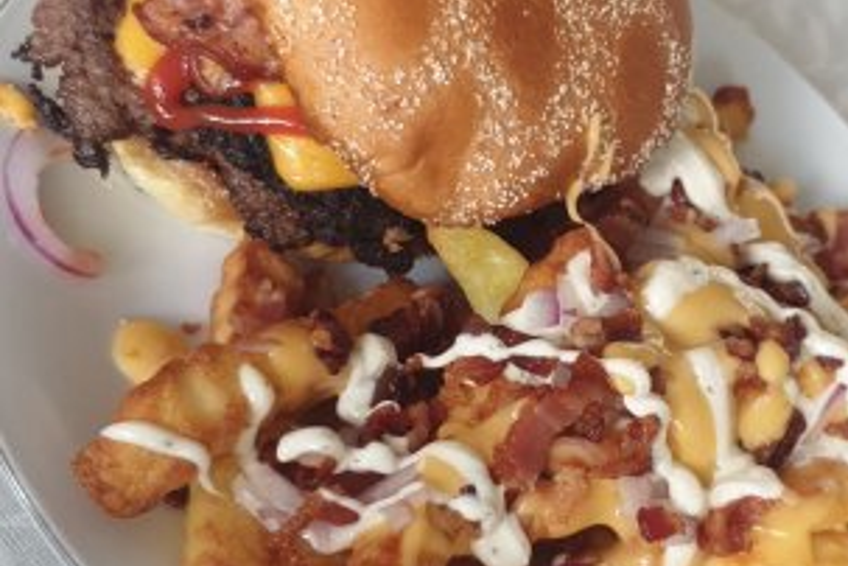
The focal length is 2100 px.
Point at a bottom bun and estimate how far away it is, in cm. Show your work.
Position in the image: (180, 186)
Edge pixels: (113, 147), (242, 228)
Size in the image = √((242 − 113)² + (228 − 147)²) = 152 px
Physical size ≈ 3.3 cm
Depth = focal length × physical size / size in the image = 2100 × 3.3 / 152 = 45.6 cm
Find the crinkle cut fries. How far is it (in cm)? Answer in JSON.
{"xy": [555, 449], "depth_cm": 41.5}
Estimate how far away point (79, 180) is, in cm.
44.8
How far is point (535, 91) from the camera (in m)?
0.434
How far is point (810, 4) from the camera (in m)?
0.613
